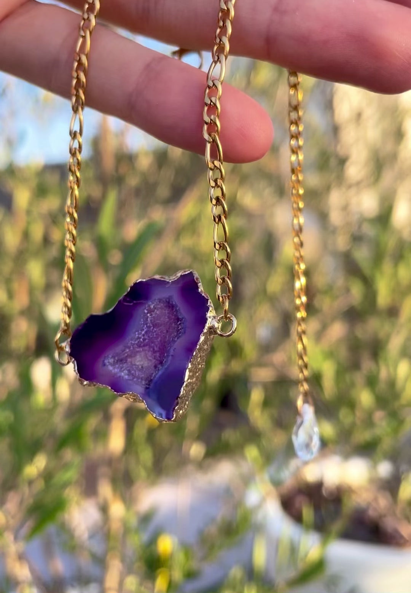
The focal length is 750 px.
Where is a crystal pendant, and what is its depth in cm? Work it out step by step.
Location: (148, 343)
Edges: (88, 384), (208, 297)
Size in the image = √((208 − 88)² + (384 − 297)²) = 148 px
Physical size ≈ 2.4 cm
Depth = focal length × physical size / size in the image = 750 × 2.4 / 148 = 12.2 cm
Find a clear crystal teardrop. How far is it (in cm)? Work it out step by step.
Location: (306, 434)
Edges: (306, 404), (306, 461)
Size in the image = 461 − 404 = 57 px
Physical size ≈ 1.0 cm
Depth = focal length × physical size / size in the image = 750 × 1.0 / 57 = 13.2 cm
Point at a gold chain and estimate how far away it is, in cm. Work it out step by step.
Location: (298, 232)
Edges: (290, 71), (300, 413)
Size in the image = √((300 − 290)² + (413 − 71)²) = 342 px
Physical size ≈ 6.0 cm
Depth = focal length × physical size / size in the image = 750 × 6.0 / 342 = 13.2 cm
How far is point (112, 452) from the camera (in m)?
0.18
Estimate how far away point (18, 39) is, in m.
0.14
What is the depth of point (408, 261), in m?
0.18
